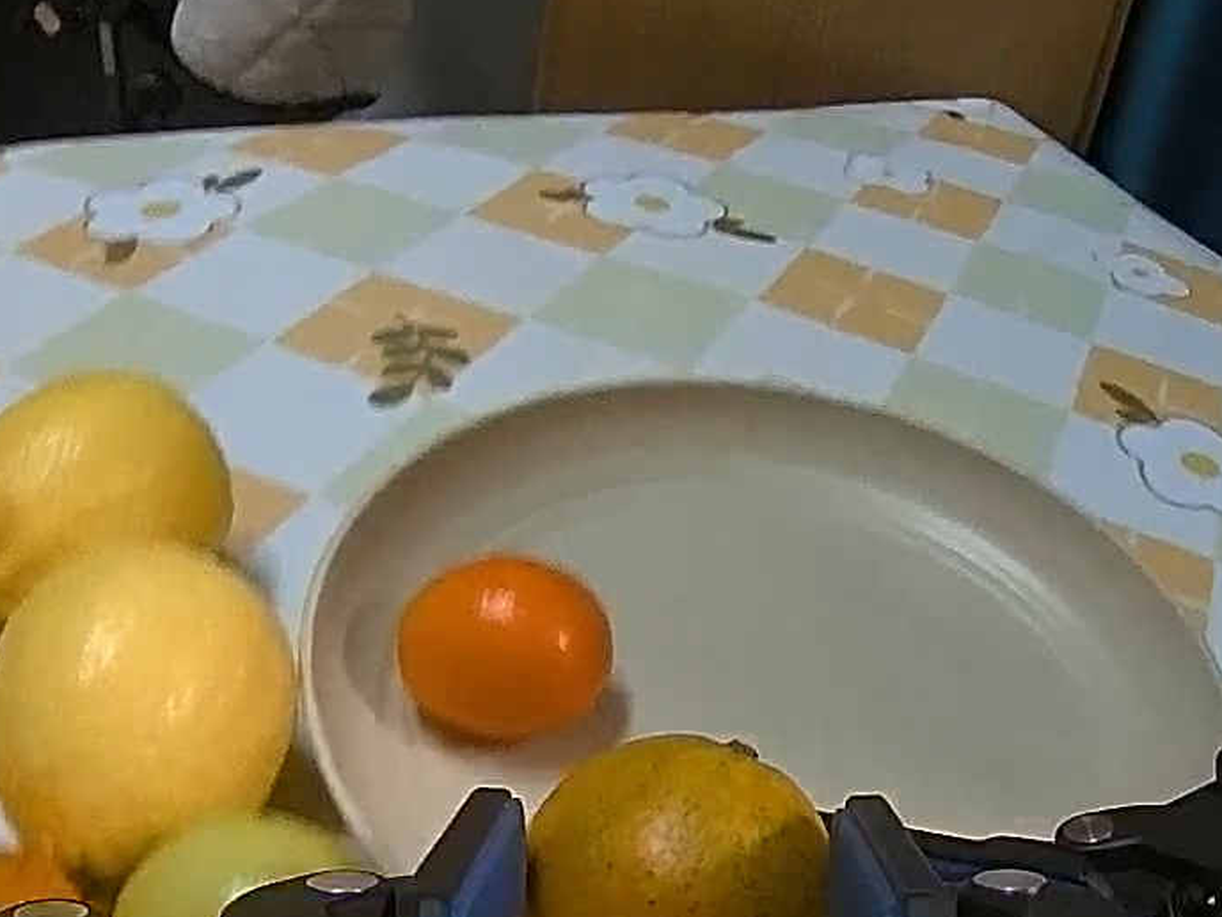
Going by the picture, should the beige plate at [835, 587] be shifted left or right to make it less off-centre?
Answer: left
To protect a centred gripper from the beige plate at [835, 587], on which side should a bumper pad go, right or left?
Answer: right
